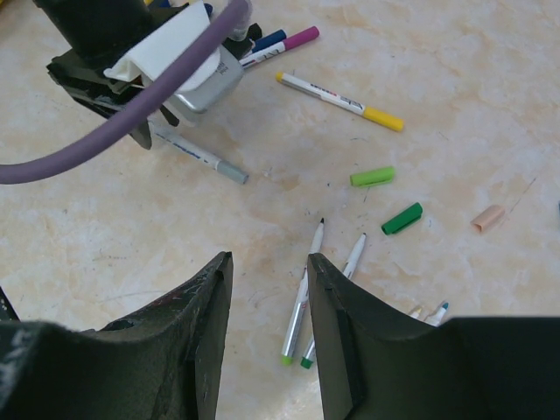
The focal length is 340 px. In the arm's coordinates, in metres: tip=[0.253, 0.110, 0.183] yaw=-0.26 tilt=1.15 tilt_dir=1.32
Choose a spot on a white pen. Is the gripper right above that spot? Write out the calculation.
White pen: at (290, 336)
Spot straight below the gripper: (273, 286)
Offset right in the image ≈ 0.016 m
Offset up in the image ≈ -0.043 m
Image right, in the arm's axes = (cos(yaw), sin(yaw)) = (cos(-0.26), sin(-0.26)) = (0.966, -0.257)
Image up, in the arm's axes = (-sin(yaw), cos(yaw)) = (0.257, 0.966)
Move = offset right × image right + offset up × image up = 0.016 × (0.966, -0.257) + (-0.043) × (0.257, 0.966) = (0.004, -0.046) m
New position = tip + move = (0.253, 0.110) + (0.004, -0.046) = (0.257, 0.064) m
Length of the move = √(0.004² + (-0.046)²) = 0.046 m
Lined up (within 0.02 m)? 0.046 ≥ 0.02, so no
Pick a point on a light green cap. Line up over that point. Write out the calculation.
Light green cap: at (381, 175)
Spot straight below the gripper: (273, 286)
Offset right in the image ≈ 0.103 m
Offset up in the image ≈ 0.104 m
Image right, in the arm's axes = (cos(yaw), sin(yaw)) = (cos(-0.26), sin(-0.26)) = (0.966, -0.257)
Image up, in the arm's axes = (-sin(yaw), cos(yaw)) = (0.257, 0.966)
Move = offset right × image right + offset up × image up = 0.103 × (0.966, -0.257) + 0.104 × (0.257, 0.966) = (0.126, 0.074) m
New position = tip + move = (0.253, 0.110) + (0.126, 0.074) = (0.379, 0.184) m
Length of the move = √(0.126² + 0.074²) = 0.146 m
Already lined up (within 0.02 m)? 0.146 ≥ 0.02, so no
